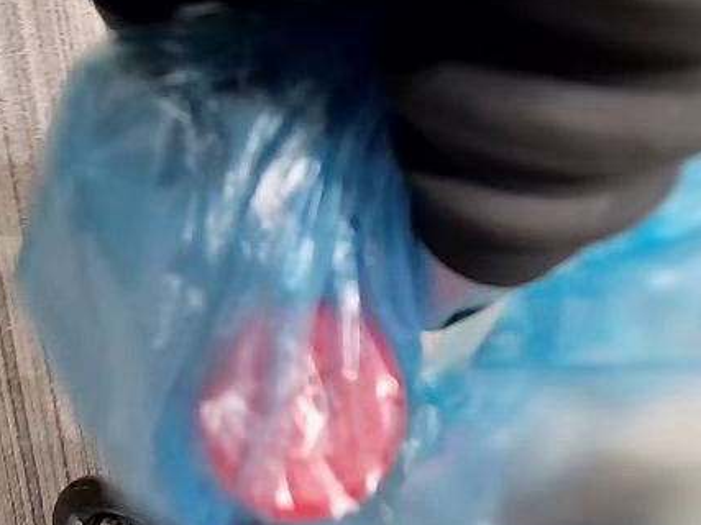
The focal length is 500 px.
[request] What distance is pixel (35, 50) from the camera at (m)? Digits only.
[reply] 0.507
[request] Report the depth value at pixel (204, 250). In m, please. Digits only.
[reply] 0.062
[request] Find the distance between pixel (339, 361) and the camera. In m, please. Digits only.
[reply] 0.065
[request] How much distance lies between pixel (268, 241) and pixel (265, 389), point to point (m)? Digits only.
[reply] 0.019
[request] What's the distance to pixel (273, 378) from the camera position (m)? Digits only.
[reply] 0.064
